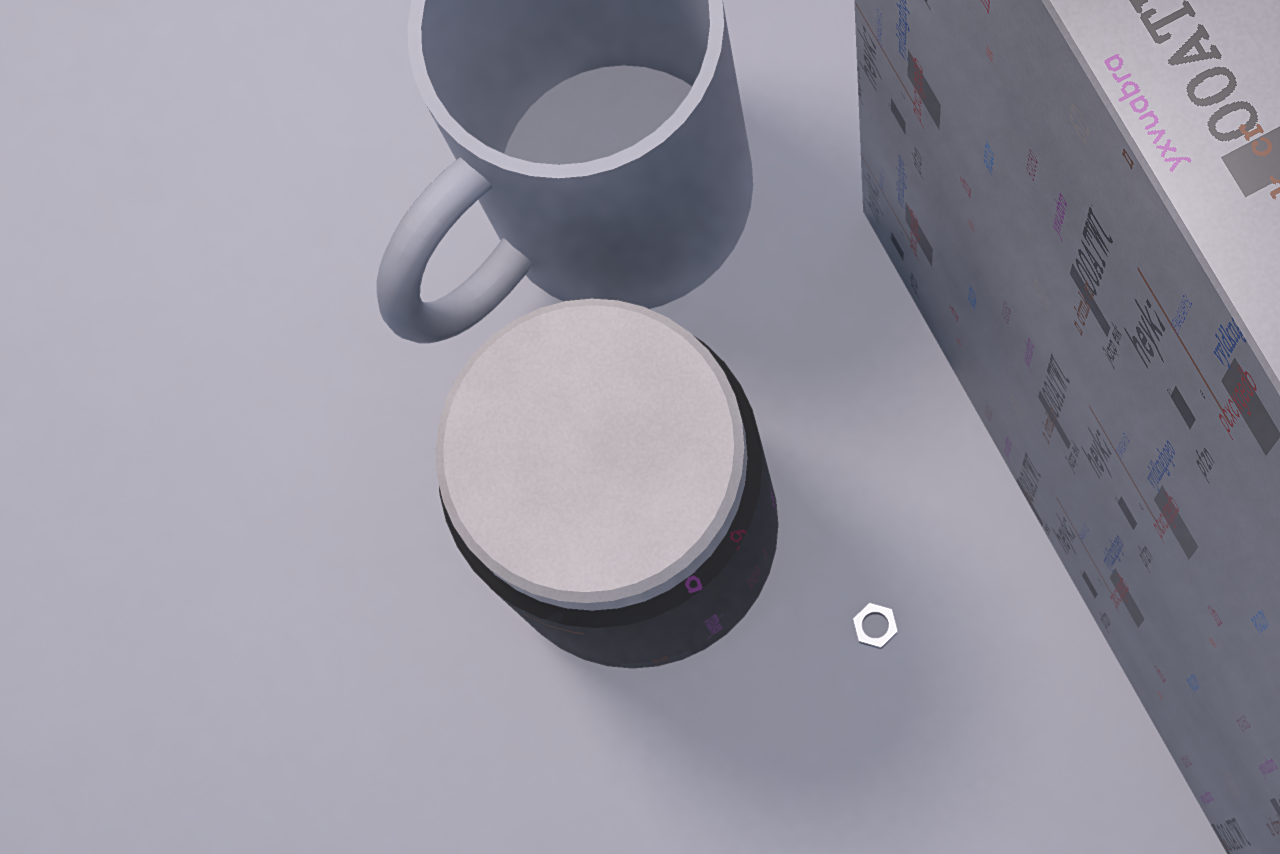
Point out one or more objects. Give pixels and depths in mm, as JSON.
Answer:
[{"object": "nut", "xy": [871, 611], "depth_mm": 594}]

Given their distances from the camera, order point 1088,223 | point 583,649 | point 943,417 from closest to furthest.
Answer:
point 1088,223 → point 583,649 → point 943,417

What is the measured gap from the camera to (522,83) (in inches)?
24.28

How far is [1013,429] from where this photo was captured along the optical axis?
56.4cm

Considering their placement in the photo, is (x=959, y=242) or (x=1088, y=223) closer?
(x=1088, y=223)

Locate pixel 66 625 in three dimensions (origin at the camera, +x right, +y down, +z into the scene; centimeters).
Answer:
(-14.7, 5.1, 62.0)

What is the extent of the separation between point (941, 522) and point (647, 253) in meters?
0.101

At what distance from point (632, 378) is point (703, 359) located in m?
0.016

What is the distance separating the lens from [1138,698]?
0.588m

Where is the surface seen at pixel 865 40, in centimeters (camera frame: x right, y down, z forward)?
(4.6, -7.9, 49.4)

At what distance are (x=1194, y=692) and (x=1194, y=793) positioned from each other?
78 millimetres

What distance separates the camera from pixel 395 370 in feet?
2.051

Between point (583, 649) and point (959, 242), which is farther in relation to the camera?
point (583, 649)

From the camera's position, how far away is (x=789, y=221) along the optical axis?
2.044 ft

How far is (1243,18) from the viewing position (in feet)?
1.115

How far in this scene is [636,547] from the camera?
0.506 metres

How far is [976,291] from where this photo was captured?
518 millimetres

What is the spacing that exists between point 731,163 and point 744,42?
0.238 ft
